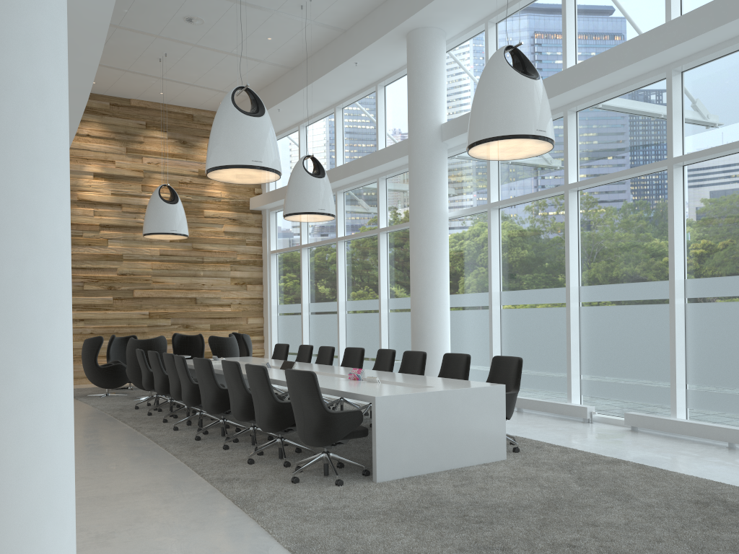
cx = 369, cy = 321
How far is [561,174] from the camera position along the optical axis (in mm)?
9067

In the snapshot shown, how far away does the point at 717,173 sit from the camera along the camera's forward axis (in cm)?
708

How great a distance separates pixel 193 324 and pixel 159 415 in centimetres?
673

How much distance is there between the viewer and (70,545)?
2.95 m

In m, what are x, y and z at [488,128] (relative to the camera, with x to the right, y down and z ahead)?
(1.14, -1.86, 6.17)

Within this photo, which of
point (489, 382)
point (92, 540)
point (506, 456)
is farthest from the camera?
point (489, 382)

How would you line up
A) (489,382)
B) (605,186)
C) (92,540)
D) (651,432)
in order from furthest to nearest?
(605,186)
(651,432)
(489,382)
(92,540)

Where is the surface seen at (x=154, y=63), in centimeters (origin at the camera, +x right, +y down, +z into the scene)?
(-442, -528, 1313)

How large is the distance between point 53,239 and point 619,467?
197 inches

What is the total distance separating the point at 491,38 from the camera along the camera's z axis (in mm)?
10143

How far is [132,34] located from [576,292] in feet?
30.2

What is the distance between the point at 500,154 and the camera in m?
6.65

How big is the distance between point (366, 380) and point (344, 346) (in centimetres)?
750

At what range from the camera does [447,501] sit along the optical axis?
189 inches

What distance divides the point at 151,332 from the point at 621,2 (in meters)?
11.9

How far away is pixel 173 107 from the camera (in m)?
15.6

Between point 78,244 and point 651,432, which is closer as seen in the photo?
point 651,432

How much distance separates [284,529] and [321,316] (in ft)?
35.8

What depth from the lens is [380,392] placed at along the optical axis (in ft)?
18.6

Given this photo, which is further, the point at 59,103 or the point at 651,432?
the point at 651,432

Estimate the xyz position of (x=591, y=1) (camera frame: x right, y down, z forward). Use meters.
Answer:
(2.97, -4.28, 8.57)

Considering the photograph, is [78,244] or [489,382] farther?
[78,244]

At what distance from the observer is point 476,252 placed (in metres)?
10.7
